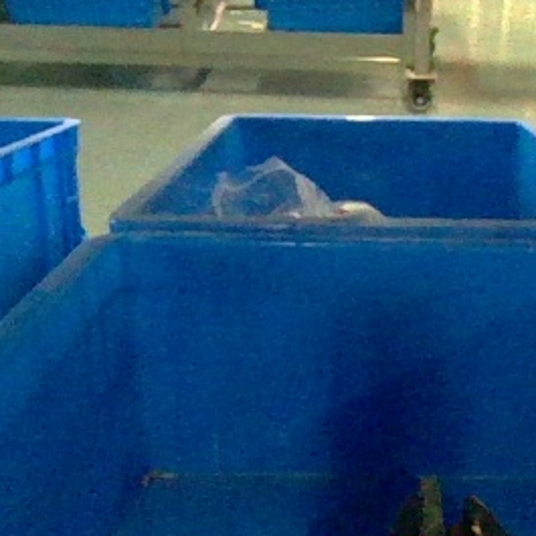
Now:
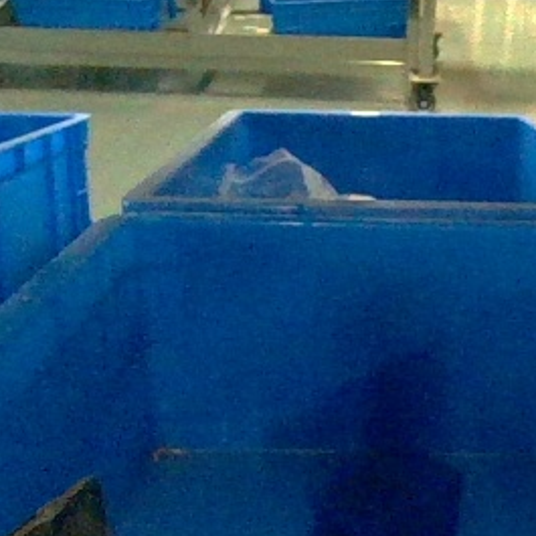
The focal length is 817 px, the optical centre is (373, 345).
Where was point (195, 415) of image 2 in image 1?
[186, 439]
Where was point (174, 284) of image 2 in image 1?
[164, 306]
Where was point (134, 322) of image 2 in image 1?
[122, 346]
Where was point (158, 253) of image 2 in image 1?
[147, 275]
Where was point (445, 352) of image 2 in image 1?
[443, 374]
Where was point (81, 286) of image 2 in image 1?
[66, 315]
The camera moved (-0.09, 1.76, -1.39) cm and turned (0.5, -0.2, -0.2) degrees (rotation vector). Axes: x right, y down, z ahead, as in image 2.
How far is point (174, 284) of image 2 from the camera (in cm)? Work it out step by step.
In image 1: (164, 306)
Lens distortion: small
Corrected for the turn = (164, 306) rotated by (-0.5, 0.2, 0.2) degrees = (167, 312)
Parallax in y = 312 − 284 = 28 px
Pixels from centre = 312 − 345 = -33 px
Depth = (focal length × move down − pixels from centre × move ahead) ÷ parallax = (817 × 1.76 − (-33) × (-1.39)) ÷ 28 = (1437.92 − 45.87) ÷ 28 = 1392.05 ÷ 28 = 49.7 cm
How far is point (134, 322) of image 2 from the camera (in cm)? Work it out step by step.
In image 1: (122, 346)
Lens distortion: small
Corrected for the turn = (122, 346) rotated by (-0.5, 0.2, 0.2) degrees = (125, 352)
Parallax in y = 352 − 322 = 30 px
Pixels from centre = 352 − 345 = 7 px
Depth = (focal length × move down − pixels from centre × move ahead) ÷ parallax = (817 × 1.76 − 7 × (-1.39)) ÷ 30 = (1437.92 − (-9.73)) ÷ 30 = 1447.65 ÷ 30 = 48.3 cm
